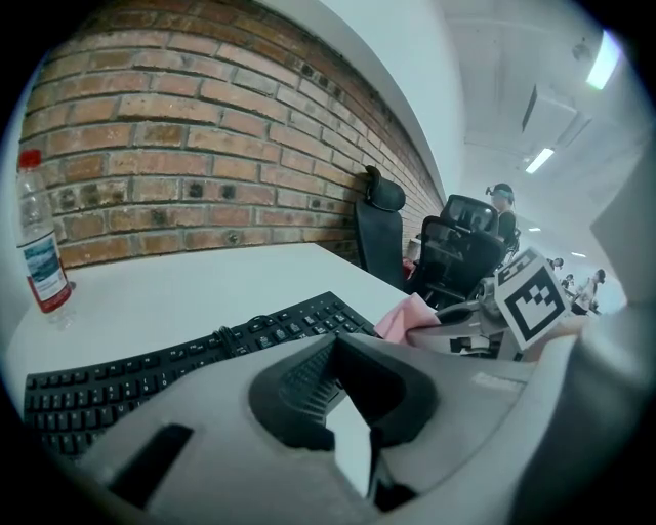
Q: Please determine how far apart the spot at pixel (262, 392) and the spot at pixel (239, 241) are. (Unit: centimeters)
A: Around 43.3 cm.
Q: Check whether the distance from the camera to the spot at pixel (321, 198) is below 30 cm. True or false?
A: False.
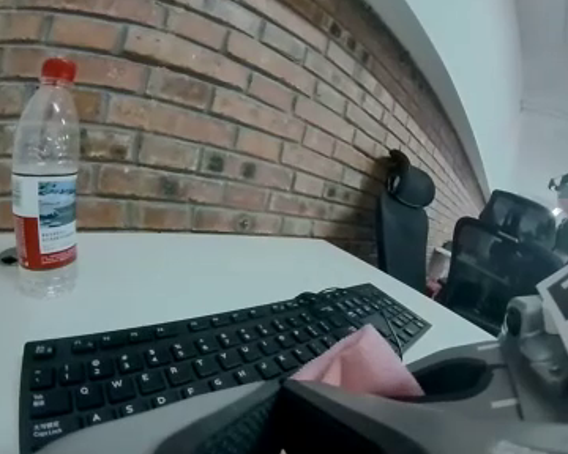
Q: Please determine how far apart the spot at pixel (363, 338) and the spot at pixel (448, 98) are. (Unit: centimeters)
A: Around 111.9 cm.
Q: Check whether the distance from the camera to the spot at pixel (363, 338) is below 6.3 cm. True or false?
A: False.
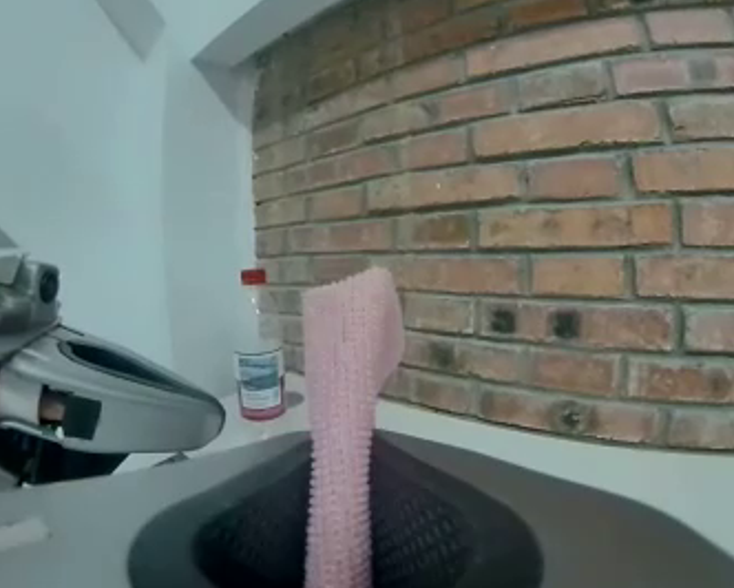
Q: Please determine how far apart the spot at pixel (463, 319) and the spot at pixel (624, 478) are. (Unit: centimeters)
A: Around 27.3 cm.
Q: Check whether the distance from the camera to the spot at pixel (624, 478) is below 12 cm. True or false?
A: False.
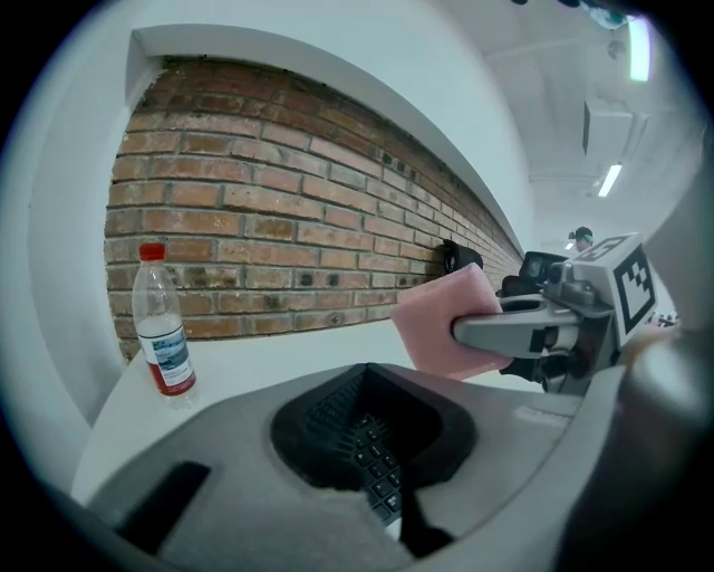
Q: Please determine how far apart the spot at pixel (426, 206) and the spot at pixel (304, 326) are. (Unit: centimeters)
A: Around 64.2 cm.
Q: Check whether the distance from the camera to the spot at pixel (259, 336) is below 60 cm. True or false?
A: True.
